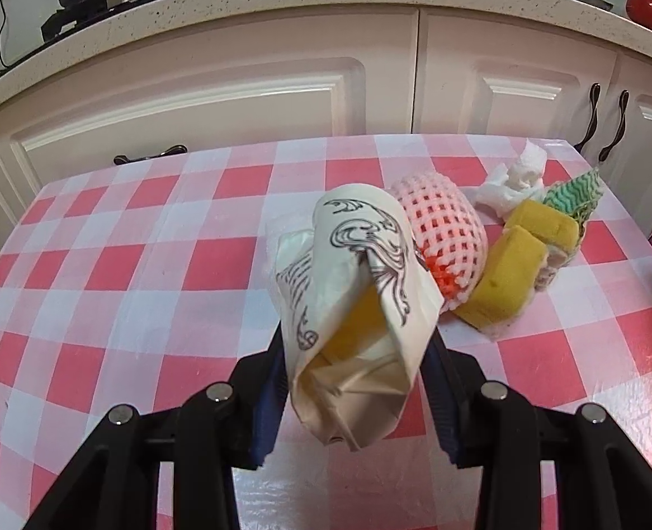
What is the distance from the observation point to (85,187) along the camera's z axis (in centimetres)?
38.3

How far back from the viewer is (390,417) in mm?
97

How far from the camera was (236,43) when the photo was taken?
12.35 inches

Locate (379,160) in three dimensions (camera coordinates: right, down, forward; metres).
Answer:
(0.056, -0.110, 0.349)

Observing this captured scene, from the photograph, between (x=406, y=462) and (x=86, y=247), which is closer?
(x=406, y=462)

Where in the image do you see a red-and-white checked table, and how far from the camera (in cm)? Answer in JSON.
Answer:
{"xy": [136, 266], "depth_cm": 27.8}

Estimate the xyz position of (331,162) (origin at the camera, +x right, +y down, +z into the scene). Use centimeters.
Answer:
(0.5, -10.7, 35.1)

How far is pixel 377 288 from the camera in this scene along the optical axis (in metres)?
0.07

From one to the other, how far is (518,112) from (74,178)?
25.15 inches

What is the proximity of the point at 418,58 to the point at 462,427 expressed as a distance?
380mm

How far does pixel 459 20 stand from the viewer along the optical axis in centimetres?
28.4

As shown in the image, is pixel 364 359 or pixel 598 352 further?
pixel 598 352

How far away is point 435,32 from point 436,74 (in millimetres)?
54

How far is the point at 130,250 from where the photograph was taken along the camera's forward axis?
29.3cm

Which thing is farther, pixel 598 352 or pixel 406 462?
pixel 598 352

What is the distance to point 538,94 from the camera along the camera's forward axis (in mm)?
343

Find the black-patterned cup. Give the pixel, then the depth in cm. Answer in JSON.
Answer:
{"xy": [360, 287], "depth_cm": 7.7}

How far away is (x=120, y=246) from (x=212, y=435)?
0.976ft

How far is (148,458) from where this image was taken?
6.6cm
